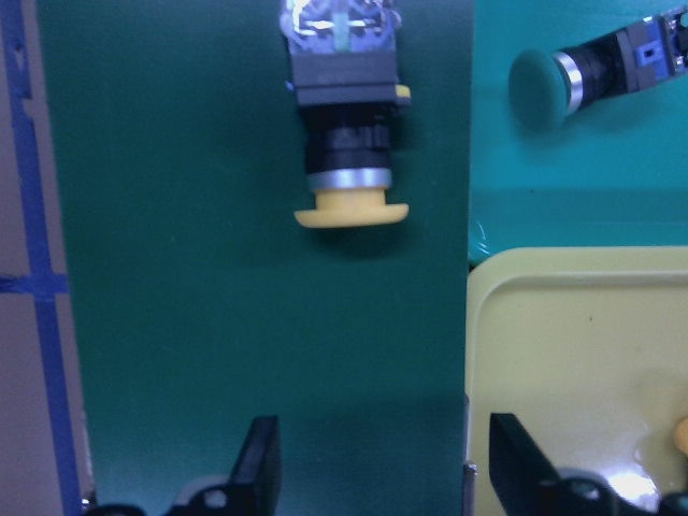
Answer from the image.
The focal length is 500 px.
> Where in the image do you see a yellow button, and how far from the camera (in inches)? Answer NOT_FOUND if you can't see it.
(347, 149), 6.3 inches
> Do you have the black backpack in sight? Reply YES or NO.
NO
